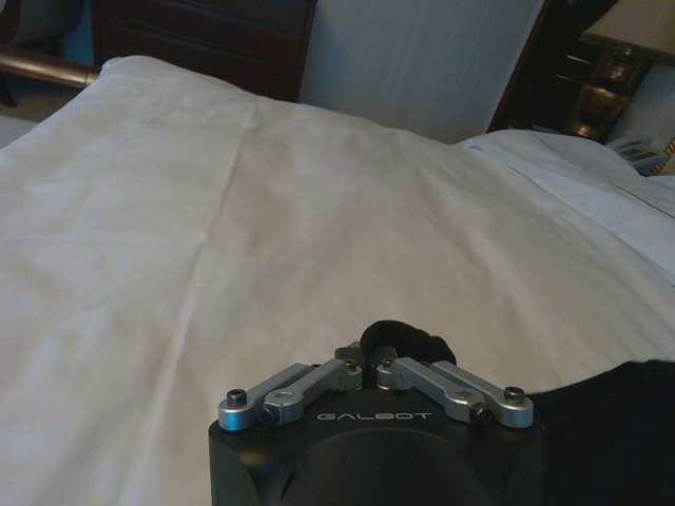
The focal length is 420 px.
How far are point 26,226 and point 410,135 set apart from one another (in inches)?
38.63

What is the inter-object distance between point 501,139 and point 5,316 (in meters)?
1.263

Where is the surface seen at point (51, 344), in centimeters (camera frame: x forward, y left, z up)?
(30.1, 21.1, -6.3)

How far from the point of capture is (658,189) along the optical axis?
1.029 m

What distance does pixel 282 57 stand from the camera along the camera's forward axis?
2402mm

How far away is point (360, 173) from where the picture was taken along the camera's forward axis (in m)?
0.762

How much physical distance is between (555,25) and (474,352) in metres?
3.202

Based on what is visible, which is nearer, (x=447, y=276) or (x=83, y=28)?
(x=447, y=276)

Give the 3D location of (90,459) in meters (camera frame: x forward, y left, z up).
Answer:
(0.239, 0.145, -0.117)

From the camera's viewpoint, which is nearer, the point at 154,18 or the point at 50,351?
the point at 50,351

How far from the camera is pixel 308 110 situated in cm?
104.9

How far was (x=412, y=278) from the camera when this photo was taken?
0.510 meters

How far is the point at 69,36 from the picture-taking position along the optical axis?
2.483 m

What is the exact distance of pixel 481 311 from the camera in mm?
488

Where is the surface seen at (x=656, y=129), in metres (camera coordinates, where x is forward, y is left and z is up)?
(1.917, -1.474, 0.600)

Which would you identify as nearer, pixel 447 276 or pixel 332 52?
pixel 447 276

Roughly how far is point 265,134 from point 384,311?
0.509 metres

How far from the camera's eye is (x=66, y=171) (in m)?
0.528

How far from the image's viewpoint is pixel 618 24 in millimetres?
1756

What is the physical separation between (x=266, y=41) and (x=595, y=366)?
242.9 cm

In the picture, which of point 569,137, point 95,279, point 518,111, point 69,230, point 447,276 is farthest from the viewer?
point 518,111

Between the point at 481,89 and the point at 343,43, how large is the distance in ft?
3.631

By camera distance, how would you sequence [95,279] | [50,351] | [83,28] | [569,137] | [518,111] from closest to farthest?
[50,351]
[95,279]
[569,137]
[83,28]
[518,111]
